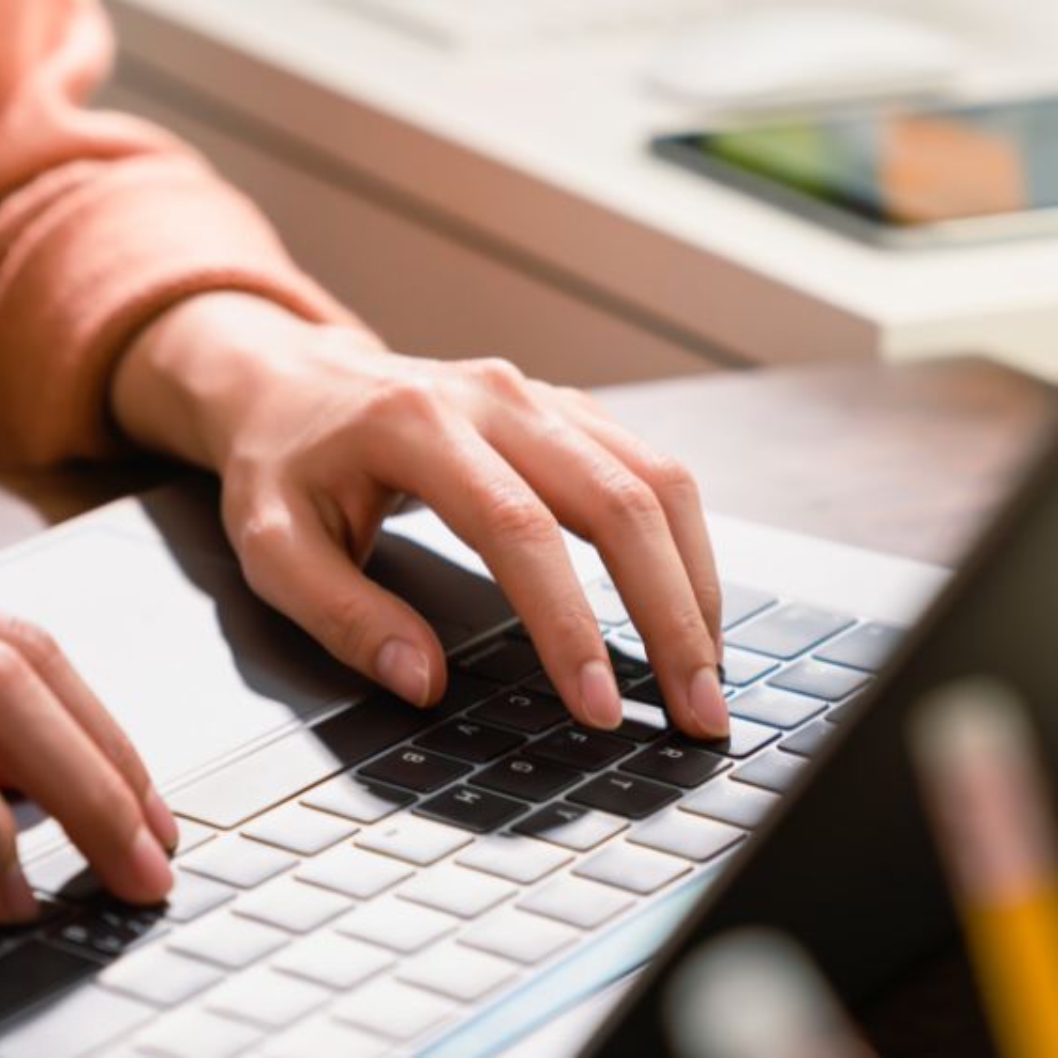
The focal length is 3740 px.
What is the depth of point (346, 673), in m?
0.87
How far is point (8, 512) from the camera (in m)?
1.01
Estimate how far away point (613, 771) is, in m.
0.81
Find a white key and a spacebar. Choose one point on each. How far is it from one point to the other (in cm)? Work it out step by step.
White key: pixel (393, 1010), depth ≈ 71.7 cm
Spacebar: pixel (297, 762), depth ≈ 81.9 cm
Gap in the image plane ≈ 4.3 cm
Depth gap = 81.9 − 71.7 = 10.2 cm
Straight-line distance = √(gap in the image plane² + depth gap²) = √(4.3² + 10.2²) = 11.1 cm
